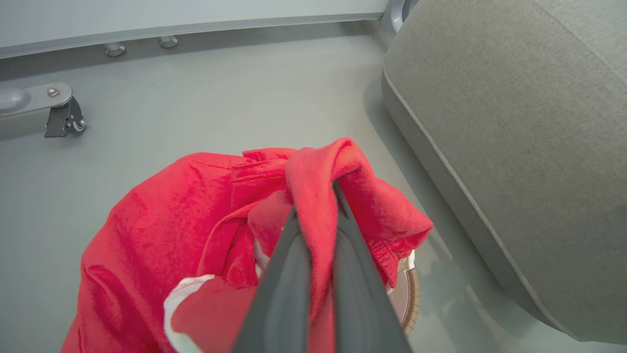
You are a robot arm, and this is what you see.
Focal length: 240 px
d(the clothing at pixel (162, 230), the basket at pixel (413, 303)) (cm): 26.1
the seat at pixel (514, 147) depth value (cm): 29.7
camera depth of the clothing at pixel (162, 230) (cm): 21.5
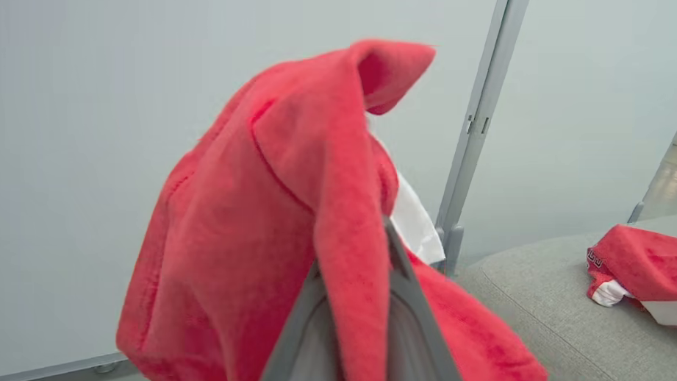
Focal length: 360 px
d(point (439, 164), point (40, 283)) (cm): 70.0
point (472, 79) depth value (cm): 69.2
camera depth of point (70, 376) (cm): 60.3
